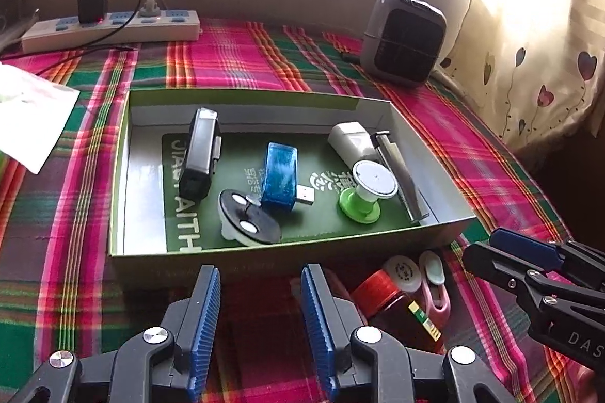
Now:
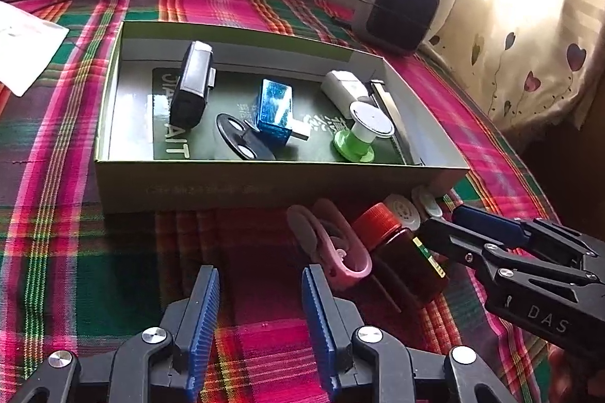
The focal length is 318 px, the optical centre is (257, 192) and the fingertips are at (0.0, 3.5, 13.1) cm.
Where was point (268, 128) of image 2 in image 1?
[272, 198]
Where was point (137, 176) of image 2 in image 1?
[149, 266]
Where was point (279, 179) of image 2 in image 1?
[280, 258]
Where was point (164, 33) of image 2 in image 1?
[170, 99]
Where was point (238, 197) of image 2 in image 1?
[243, 274]
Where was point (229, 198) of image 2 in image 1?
[235, 276]
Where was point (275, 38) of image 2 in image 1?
[280, 95]
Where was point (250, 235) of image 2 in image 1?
[256, 306]
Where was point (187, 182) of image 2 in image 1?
[195, 267]
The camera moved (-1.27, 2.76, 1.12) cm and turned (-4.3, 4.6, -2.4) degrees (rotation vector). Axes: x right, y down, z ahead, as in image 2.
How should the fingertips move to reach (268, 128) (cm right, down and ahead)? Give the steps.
Same point in image 1: (272, 198)
Lens distortion: small
Corrected for the turn = (272, 198) rotated by (4.3, -4.6, 2.4) degrees = (247, 174)
Shift in y = 174 - 128 = 46 px
Pixels from centre = 174 - 192 = -18 px
Depth = (focal length * move down - pixels from centre * move ahead) / shift = (318 * 2.76 - (-18) * 1.12) / 46 = (877.68 - (-20.16)) / 46 = 897.84 / 46 = 19.5 cm
Right of the camera = (x - centre x) * depth / focal length = (268 - 257) * 19.5 / 318 = 0.7 cm
Down from the camera = (y - centre y) * depth / focal length = (128 - 192) * 19.5 / 318 = -3.9 cm
Offset = (right, down, depth) - fingertips = (0.7, -3.9, 19.5) - (0.0, 3.5, 13.1) = (0.7, -7.4, 6.4) cm
Would closing now pinch that exact spot? no
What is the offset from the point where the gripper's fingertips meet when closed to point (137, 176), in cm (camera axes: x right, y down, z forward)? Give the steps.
Same point in image 1: (149, 266)
Lens distortion: too large to triangulate
Estimated depth ≈ 12.5 cm
Right of the camera ≈ -5.0 cm
Down from the camera ≈ -0.7 cm
Offset = (right, down, depth) - fingertips = (-5.0, -0.7, 12.5) - (0.0, 3.5, 13.1) = (-5.0, -4.2, -0.6) cm
Would closing now pinch that exact spot? no
